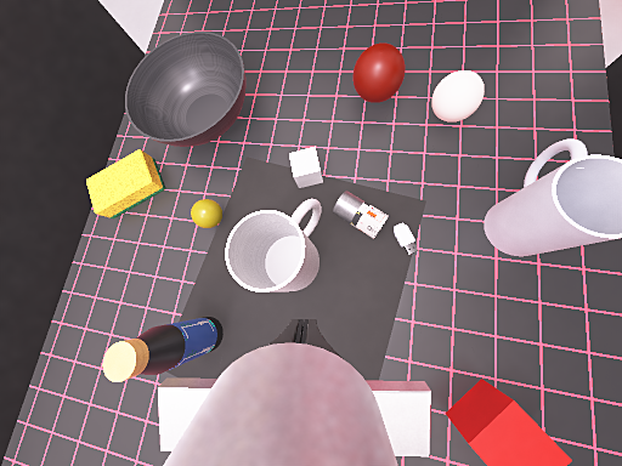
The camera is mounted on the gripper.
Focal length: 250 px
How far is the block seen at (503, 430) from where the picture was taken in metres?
~0.209m
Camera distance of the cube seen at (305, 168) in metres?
~0.312m
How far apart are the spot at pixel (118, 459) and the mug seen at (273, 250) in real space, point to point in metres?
~0.317m
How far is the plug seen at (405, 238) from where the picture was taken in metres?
~0.302m
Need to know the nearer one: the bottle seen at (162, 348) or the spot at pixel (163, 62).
The bottle seen at (162, 348)
